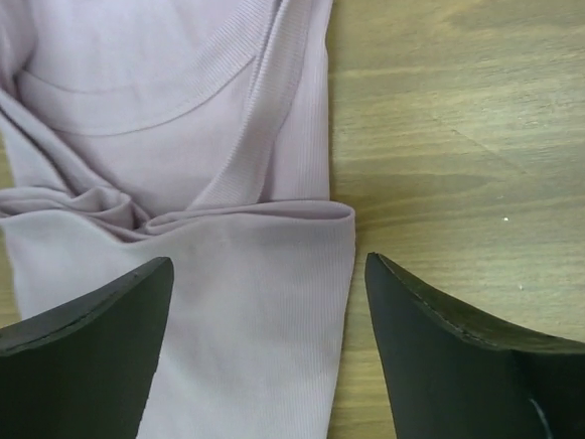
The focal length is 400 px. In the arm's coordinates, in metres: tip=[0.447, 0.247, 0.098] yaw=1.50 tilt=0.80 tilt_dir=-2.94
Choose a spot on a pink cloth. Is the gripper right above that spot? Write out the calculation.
Pink cloth: at (155, 98)
Going straight down, the gripper lands at: (303, 238)
Gap right in the image ≈ -0.083 m
Gap up in the image ≈ 0.075 m
Image right, in the arm's axes = (cos(yaw), sin(yaw)) = (cos(1.50), sin(1.50)) = (0.071, 0.997)
Image up, in the arm's axes = (-sin(yaw), cos(yaw)) = (-0.997, 0.071)
Move = gap right × image right + gap up × image up = -0.083 × (0.071, 0.997) + 0.075 × (-0.997, 0.071) = (-0.081, -0.077) m
Target = tip + move = (0.447, 0.247) + (-0.081, -0.077) = (0.366, 0.170) m
Length of the move = √((-0.081)² + (-0.077)²) = 0.112 m
Lined up (within 0.02 m)? 0.112 ≥ 0.02, so no
